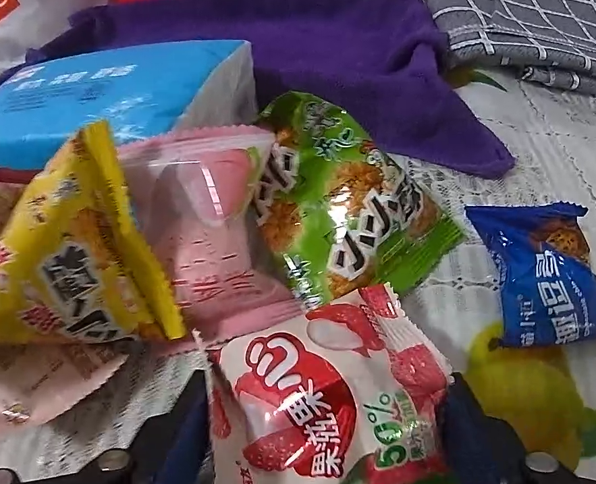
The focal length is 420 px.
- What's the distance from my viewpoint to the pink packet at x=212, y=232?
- 121mm
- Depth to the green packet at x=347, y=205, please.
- 133mm
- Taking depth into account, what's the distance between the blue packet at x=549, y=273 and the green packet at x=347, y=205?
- 73mm
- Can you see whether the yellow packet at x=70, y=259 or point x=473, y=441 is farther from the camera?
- The yellow packet at x=70, y=259
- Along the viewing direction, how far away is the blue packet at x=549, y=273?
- 122mm
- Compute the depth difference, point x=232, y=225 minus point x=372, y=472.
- 32mm
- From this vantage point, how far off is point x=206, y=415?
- 96mm
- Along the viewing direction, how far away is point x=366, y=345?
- 107mm
